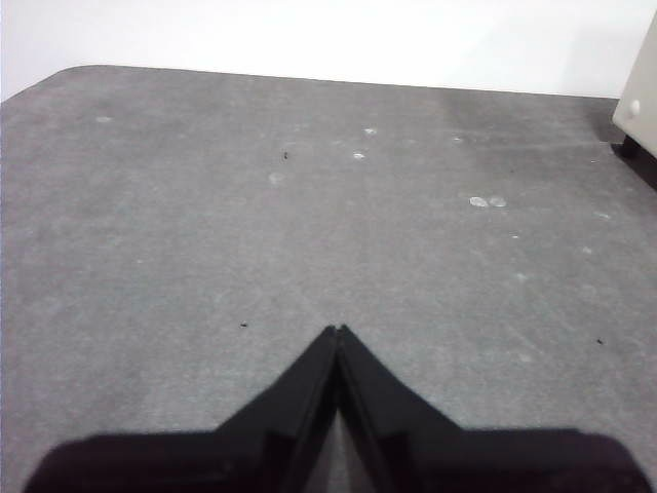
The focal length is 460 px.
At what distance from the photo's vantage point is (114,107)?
1.845ft

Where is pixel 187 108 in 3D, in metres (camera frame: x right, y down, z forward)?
(-0.182, -0.170, 0.573)

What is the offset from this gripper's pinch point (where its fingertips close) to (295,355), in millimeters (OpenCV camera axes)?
(-25, 33, 147)

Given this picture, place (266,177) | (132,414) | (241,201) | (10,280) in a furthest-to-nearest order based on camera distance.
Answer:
(266,177) > (241,201) > (10,280) > (132,414)

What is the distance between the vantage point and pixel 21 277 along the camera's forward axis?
1.020ft

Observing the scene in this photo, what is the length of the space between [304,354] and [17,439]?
192 millimetres

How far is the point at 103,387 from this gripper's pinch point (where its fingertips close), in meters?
0.18

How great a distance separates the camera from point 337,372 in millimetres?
110

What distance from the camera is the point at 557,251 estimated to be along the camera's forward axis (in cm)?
37.1

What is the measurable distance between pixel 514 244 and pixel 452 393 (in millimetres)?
166

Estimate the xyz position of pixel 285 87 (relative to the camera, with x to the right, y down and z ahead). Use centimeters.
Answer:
(-7.1, -22.6, 66.1)

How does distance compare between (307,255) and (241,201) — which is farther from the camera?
(241,201)

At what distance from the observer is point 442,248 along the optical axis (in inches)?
14.44

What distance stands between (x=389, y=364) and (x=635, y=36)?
0.65 m

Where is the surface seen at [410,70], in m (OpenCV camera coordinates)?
(0.108, -0.259, 0.685)

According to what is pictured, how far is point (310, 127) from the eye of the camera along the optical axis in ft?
1.80

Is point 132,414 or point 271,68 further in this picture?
point 271,68

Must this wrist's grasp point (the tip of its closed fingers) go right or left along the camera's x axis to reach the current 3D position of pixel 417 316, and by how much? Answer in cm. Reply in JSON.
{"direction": "right", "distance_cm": 5.2}

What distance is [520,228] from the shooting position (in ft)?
1.30

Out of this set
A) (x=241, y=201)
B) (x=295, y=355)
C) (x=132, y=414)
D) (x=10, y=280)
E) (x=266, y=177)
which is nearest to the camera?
(x=132, y=414)

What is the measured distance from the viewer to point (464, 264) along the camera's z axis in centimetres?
35.1

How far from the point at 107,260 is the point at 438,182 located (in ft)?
0.98

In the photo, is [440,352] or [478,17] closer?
[440,352]

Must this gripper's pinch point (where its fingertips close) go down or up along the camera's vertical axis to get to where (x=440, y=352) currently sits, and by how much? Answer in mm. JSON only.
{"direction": "down", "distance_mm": 33}

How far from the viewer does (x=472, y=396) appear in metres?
0.25

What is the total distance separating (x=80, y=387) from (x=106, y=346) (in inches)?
1.13

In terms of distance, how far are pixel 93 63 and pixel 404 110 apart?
0.46m
